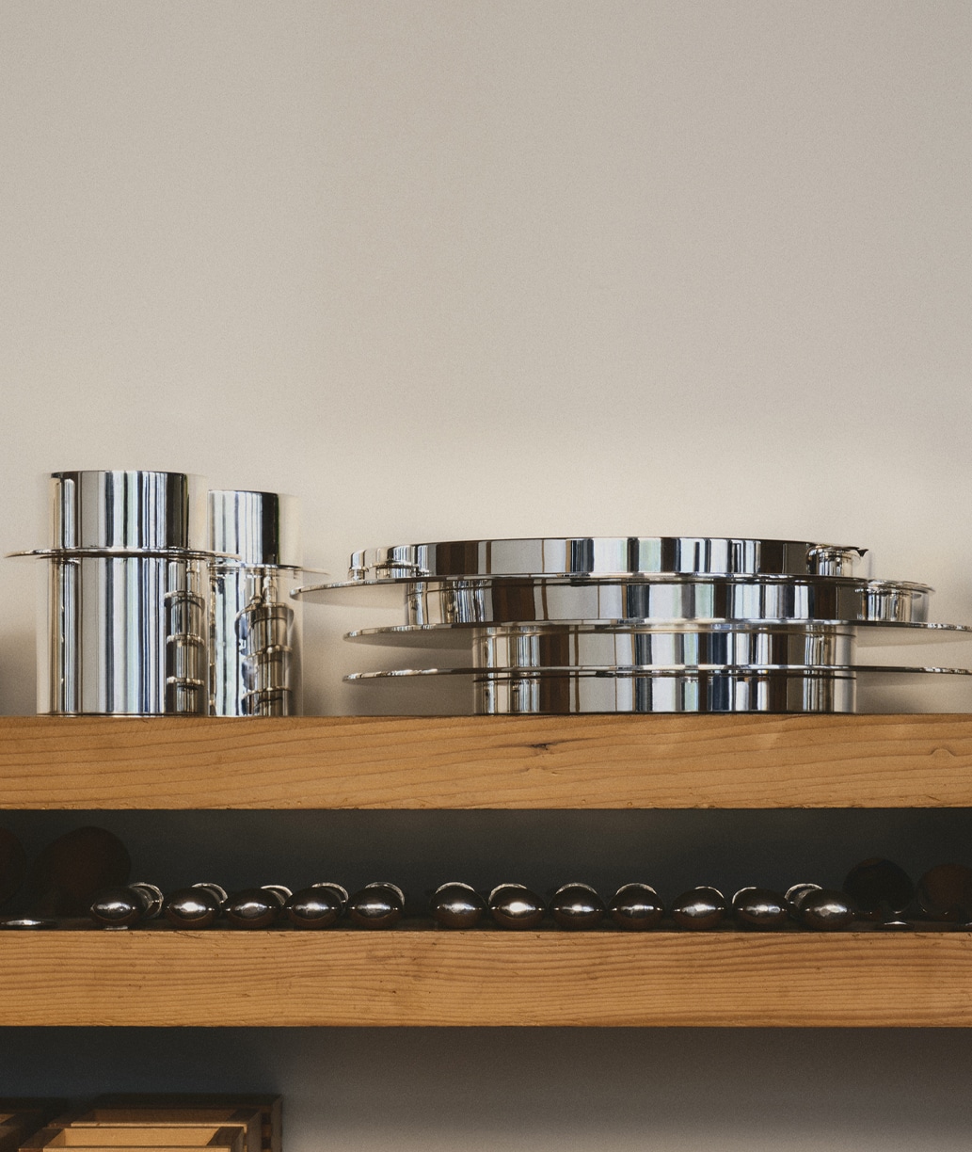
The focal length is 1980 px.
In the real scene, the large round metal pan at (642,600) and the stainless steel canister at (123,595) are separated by 0.31 meters, point to point.
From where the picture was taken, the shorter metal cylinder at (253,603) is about 1.31 meters away.
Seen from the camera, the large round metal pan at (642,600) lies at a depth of 1.15 meters.
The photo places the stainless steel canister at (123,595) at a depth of 1.20 meters.
